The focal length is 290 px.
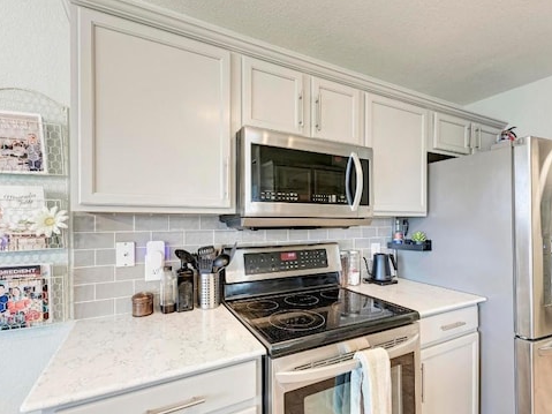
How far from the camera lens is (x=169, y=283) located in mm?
1421

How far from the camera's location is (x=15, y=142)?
1247 millimetres

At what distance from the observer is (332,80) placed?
1.64m

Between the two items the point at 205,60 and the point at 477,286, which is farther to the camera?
the point at 477,286

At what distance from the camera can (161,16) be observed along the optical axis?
1179 mm

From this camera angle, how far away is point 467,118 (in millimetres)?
2237

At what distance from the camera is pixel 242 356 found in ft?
3.16

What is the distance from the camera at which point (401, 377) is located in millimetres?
1299

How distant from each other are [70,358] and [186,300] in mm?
533

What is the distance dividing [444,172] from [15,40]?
2.40 meters

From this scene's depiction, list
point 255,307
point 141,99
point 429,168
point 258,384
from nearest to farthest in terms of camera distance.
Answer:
point 258,384 → point 141,99 → point 255,307 → point 429,168

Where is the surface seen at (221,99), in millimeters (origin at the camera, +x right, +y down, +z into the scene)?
(-250, -488, 1342)

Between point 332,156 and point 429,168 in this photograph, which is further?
point 429,168

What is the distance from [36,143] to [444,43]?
2.22 meters

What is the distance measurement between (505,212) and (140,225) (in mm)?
1918

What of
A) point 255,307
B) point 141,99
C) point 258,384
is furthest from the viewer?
point 255,307

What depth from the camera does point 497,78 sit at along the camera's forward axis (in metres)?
2.23

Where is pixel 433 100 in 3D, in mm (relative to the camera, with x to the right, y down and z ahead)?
(1062, -710, 2004)

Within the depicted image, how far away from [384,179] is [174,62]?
134 centimetres

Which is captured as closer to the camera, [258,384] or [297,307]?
[258,384]

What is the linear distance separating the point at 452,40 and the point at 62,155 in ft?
7.15

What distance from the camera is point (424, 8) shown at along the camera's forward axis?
1.48m

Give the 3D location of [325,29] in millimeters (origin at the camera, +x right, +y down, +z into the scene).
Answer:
(268, -966, 1626)
